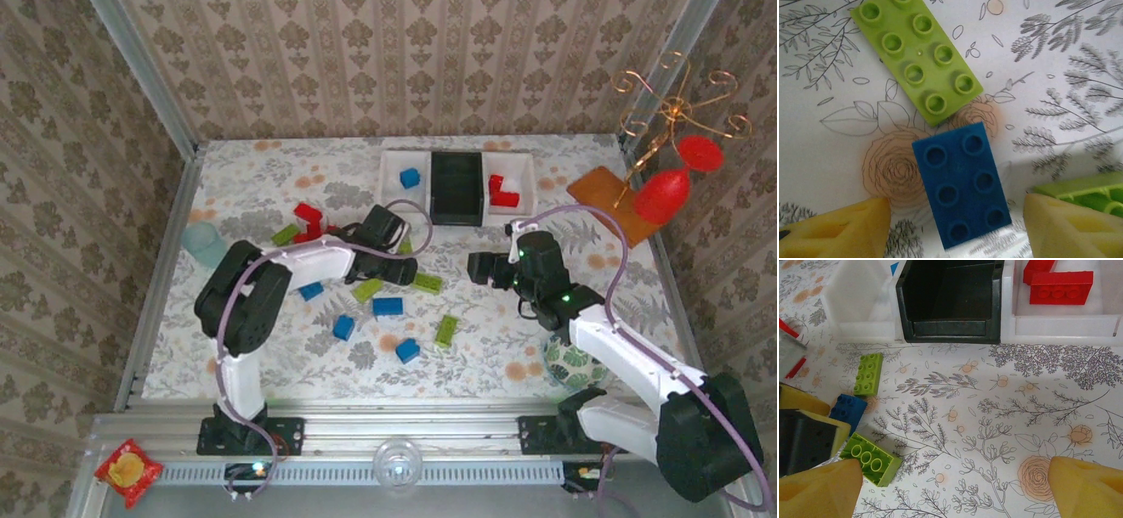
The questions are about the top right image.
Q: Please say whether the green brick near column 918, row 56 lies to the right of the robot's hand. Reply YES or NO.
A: NO
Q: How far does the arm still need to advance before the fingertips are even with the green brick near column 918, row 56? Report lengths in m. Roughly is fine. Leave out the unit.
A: 0.03
